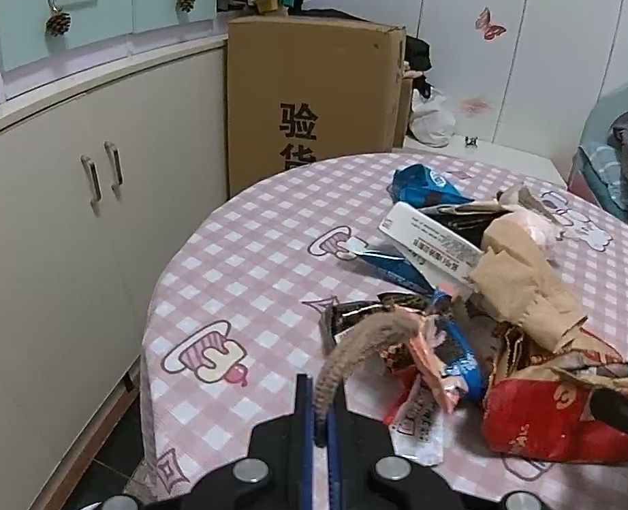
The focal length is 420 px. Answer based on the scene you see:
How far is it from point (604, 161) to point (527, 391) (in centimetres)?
159.6

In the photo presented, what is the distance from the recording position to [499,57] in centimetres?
142.3

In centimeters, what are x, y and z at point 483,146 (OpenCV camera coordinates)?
(68.8, -45.0, 157.1)

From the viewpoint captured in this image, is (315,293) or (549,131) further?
(549,131)

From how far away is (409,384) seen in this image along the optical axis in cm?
23.0

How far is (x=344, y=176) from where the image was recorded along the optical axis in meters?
0.465

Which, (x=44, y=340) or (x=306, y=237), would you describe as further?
(x=44, y=340)

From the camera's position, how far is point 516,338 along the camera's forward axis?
0.688ft

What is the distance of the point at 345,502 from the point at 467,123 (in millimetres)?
1779

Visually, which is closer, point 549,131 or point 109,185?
point 109,185

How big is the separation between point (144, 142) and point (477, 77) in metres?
1.306

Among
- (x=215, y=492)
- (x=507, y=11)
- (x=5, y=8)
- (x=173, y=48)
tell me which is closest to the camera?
(x=215, y=492)

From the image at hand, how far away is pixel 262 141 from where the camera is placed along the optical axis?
1157 millimetres

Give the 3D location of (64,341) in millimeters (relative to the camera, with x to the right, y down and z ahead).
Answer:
(-505, 168, 727)

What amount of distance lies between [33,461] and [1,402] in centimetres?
18.4

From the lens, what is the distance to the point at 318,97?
1.041m

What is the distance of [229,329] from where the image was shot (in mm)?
265

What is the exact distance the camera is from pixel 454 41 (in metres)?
1.446

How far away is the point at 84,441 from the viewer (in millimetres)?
815

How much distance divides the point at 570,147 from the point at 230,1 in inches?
56.71

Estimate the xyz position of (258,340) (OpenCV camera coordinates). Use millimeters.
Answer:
(-35, 54, 259)

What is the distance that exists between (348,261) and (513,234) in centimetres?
13.3

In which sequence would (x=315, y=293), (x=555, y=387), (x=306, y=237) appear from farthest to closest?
(x=306, y=237) → (x=315, y=293) → (x=555, y=387)
